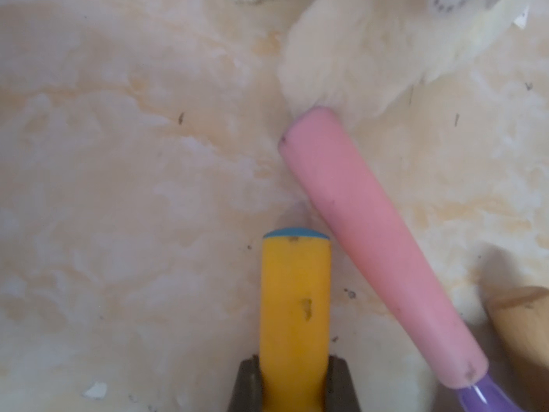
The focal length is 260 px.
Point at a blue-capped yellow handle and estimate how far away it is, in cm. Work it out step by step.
Location: (295, 265)
Opposite edges: (260, 345), (328, 346)
Size in the image = √((328 − 260)² + (346 − 345)²) = 68 px
Real size ≈ 2.2 cm
Depth = focal length × real size ÷ size in the image = 260 × 2.2 ÷ 68 = 8.4 cm
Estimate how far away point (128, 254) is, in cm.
10.1
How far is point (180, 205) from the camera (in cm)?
10.6
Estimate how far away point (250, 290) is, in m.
0.104
